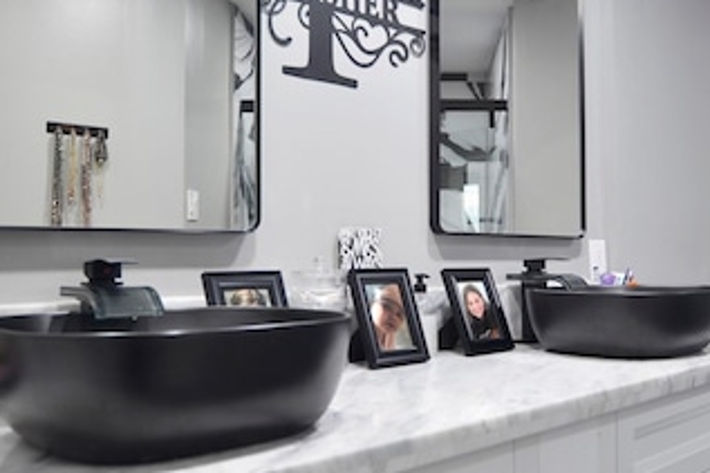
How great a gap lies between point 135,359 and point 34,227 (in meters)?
0.54

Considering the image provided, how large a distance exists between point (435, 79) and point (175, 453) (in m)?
1.21

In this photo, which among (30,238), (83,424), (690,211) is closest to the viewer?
(83,424)

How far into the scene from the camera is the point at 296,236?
58.7 inches

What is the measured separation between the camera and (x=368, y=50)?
163 centimetres

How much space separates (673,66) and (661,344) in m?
1.43

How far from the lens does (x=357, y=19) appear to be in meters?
1.61

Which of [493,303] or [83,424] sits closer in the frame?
[83,424]

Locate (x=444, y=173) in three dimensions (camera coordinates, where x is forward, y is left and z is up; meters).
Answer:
(1.75, -0.23, 0.16)

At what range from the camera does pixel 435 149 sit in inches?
68.4

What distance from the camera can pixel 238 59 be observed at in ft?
4.65

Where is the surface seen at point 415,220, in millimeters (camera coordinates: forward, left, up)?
(1694, -152, 37)

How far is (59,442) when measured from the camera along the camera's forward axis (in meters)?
0.79

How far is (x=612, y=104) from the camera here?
2135mm

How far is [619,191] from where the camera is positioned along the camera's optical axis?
7.00ft

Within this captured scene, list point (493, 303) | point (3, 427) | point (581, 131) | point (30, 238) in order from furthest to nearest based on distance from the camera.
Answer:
point (581, 131), point (493, 303), point (30, 238), point (3, 427)

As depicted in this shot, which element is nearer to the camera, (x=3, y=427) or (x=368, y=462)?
(x=368, y=462)

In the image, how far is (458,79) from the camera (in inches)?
70.3

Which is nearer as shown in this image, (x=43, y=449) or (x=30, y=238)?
(x=43, y=449)

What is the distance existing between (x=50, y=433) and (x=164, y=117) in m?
0.69

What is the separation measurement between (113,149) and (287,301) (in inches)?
16.4

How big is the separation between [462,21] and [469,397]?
108 cm

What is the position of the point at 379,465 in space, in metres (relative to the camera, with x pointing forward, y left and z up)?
(0.81, -0.03, -0.26)
